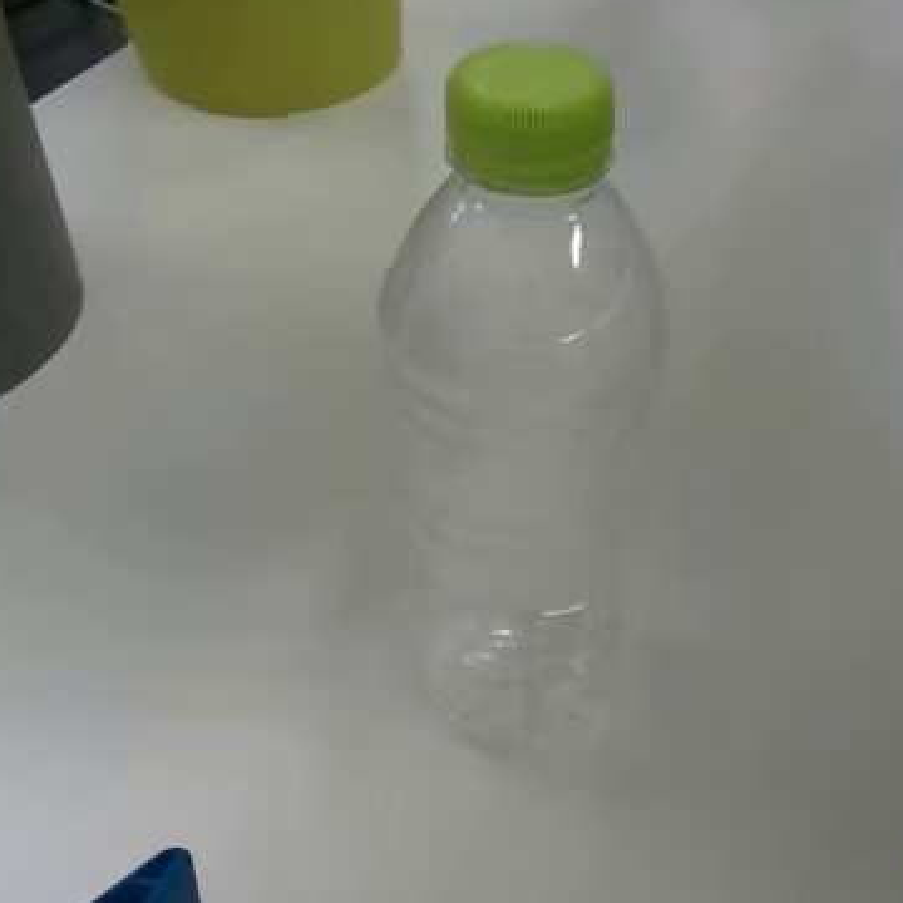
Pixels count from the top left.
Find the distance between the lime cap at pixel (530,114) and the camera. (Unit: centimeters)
Roughly 17.1 centimeters.

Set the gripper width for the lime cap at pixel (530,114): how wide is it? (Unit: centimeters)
Roughly 3.1 centimeters.

